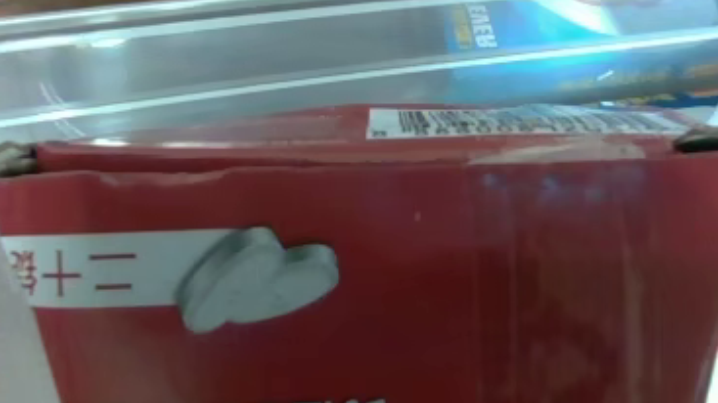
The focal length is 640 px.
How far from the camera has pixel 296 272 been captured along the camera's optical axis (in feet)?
0.186

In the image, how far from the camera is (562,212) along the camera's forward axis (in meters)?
0.057

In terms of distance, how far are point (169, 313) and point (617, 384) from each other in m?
0.042

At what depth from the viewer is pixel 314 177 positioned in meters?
0.056

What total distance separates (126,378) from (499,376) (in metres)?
0.034

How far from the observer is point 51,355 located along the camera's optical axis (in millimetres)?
57

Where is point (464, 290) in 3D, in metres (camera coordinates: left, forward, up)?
(-0.010, 0.057, -0.008)

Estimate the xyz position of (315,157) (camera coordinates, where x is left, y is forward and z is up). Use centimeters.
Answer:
(0.4, 5.7, 0.4)

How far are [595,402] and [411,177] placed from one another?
2.8cm

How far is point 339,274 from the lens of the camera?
0.057 metres

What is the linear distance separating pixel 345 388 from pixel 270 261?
1.4cm

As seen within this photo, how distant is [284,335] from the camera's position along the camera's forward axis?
0.188ft

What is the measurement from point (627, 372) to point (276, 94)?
128 millimetres

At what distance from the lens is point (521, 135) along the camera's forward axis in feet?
0.196

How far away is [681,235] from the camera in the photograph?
5.7 centimetres

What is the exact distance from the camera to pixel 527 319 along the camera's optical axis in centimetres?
5.8

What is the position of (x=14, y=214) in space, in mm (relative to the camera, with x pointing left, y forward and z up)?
(30, 56, -1)
